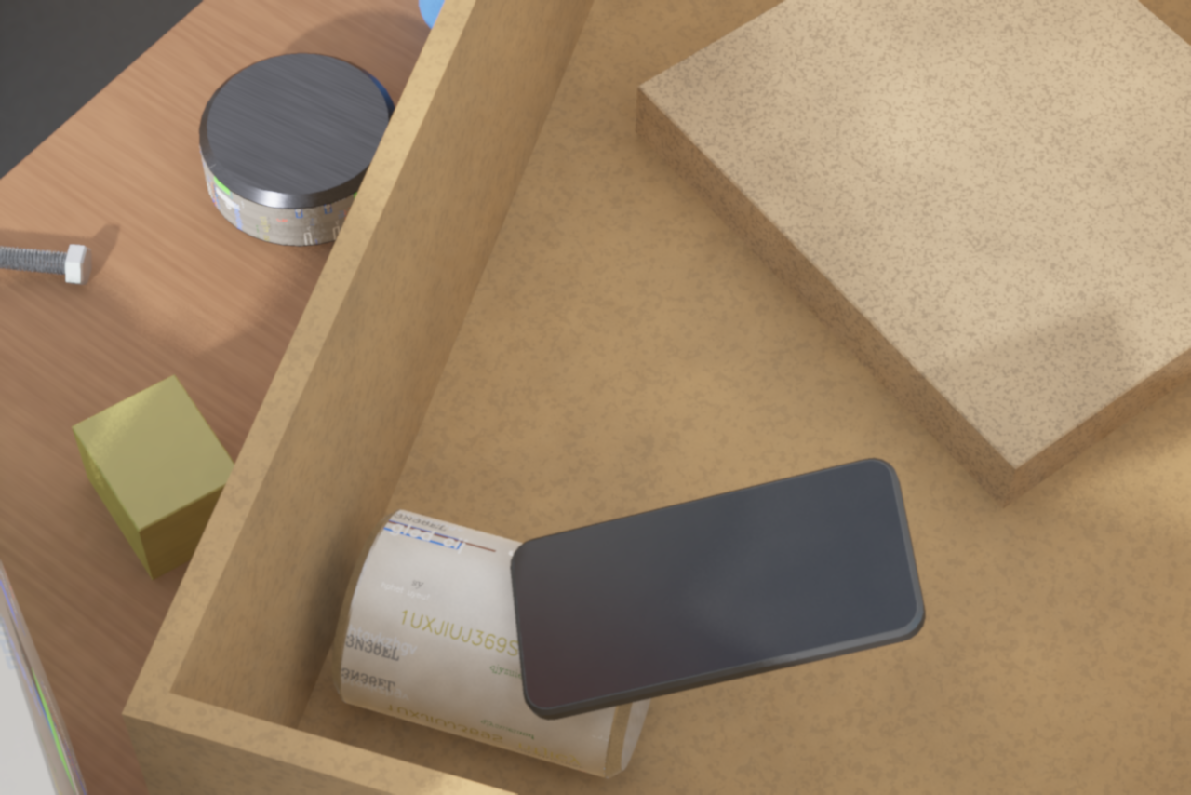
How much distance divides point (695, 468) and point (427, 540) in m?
0.14

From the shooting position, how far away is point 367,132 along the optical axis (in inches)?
40.50

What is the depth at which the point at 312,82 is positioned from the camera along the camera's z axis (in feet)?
3.42

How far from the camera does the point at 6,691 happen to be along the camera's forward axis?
62.8 cm

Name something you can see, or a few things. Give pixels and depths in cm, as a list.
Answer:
- block [155,471]: 93.1 cm

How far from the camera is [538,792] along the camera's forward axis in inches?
35.49

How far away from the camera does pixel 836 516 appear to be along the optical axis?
0.83m

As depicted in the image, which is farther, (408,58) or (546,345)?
(408,58)

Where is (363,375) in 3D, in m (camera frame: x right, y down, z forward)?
(-0.084, -0.008, 0.872)

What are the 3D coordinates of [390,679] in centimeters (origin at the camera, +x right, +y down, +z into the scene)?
(-7.3, 10.1, 86.8)

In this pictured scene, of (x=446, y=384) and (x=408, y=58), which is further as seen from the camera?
(x=408, y=58)

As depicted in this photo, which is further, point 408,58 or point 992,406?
point 408,58

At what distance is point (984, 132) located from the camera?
3.392ft

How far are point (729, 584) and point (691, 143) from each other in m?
0.26

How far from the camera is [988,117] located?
40.88 inches

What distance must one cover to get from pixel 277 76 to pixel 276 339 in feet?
0.39

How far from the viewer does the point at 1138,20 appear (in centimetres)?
107.0

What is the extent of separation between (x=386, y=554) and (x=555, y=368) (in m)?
0.16
